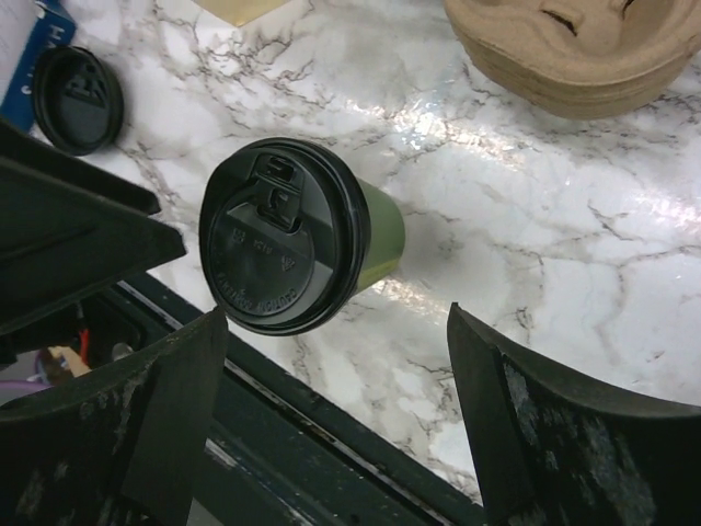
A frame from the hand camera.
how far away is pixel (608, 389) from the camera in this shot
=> about 7.9 cm
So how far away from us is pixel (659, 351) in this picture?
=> about 23.0 cm
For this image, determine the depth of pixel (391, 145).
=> about 28.4 cm
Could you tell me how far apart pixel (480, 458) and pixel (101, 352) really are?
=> about 41.6 cm
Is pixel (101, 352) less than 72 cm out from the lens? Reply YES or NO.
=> YES
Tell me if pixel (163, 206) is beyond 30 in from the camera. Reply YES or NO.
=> NO
